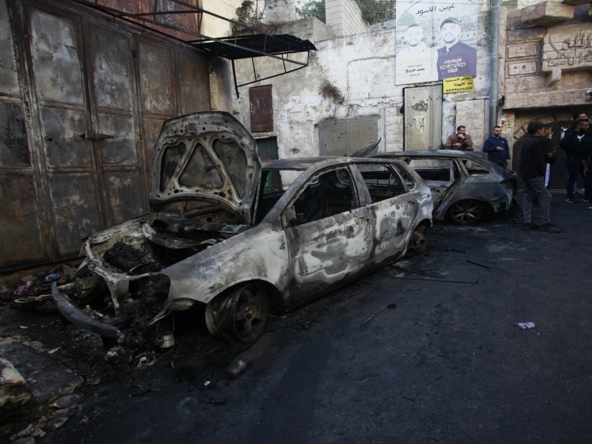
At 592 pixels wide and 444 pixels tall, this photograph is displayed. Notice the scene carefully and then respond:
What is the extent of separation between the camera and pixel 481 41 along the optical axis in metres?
9.59

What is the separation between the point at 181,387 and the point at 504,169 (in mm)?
6591

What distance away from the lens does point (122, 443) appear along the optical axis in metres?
2.18

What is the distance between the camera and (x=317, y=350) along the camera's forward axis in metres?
3.00

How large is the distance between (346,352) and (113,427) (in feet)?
5.39

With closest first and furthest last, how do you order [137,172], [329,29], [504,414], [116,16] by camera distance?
[504,414] → [116,16] → [137,172] → [329,29]

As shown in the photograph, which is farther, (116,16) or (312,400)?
(116,16)

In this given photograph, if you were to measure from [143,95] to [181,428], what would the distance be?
19.2ft

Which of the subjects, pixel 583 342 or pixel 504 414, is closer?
pixel 504 414

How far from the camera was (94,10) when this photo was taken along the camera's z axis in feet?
19.1

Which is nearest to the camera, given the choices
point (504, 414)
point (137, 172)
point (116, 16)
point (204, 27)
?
point (504, 414)

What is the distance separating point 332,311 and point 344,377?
1048 mm

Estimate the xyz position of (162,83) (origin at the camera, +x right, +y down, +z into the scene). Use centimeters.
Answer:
(-242, -251, 690)

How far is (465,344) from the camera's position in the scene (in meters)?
2.90

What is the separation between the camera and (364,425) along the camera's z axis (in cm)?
216

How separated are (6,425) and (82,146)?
14.2 feet

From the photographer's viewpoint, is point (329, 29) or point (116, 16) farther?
point (329, 29)

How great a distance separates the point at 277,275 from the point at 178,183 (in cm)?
156

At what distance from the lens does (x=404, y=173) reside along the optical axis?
16.1 feet

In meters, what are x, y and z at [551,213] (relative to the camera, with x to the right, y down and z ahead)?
(5.16, -0.17, 7.36)

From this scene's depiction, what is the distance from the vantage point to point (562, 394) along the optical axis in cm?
225

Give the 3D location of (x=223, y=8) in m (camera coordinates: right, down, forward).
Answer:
(-1.66, -4.95, 8.76)

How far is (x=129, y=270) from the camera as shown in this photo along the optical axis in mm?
3188
